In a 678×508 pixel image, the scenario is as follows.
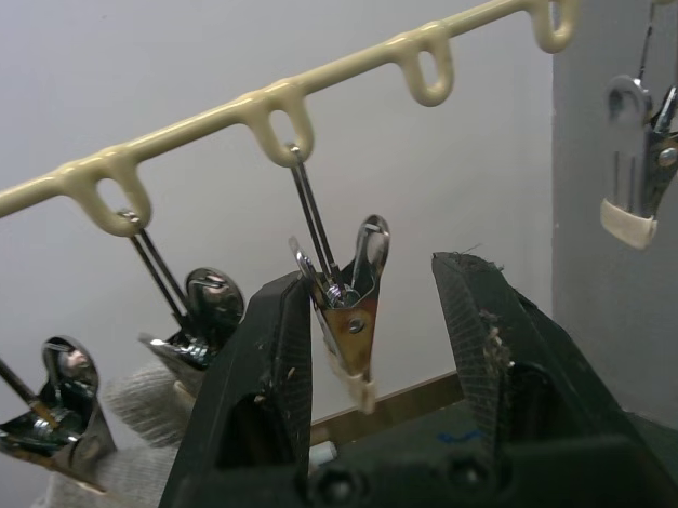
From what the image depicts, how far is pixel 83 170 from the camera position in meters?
0.131

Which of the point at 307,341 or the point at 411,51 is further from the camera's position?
the point at 411,51

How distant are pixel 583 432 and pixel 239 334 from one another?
5.8 centimetres

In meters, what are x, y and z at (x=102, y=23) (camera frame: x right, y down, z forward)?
(-0.347, -0.339, 0.618)

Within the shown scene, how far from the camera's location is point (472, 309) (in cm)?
7.8

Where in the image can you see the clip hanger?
(276, 97)

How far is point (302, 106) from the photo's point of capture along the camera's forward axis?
0.148 meters

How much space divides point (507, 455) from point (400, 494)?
0.016 metres

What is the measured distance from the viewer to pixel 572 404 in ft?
0.206

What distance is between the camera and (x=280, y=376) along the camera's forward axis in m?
0.070

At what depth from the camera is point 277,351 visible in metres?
0.073

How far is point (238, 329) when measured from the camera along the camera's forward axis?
0.267 ft

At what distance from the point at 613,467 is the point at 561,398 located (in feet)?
0.041

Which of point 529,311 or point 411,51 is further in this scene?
point 411,51

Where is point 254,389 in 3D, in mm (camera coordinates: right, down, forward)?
(-13, 21, 67)

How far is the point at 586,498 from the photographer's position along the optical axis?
0.049 metres

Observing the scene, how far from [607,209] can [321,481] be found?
0.501 ft

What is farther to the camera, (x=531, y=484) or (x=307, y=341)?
(x=307, y=341)
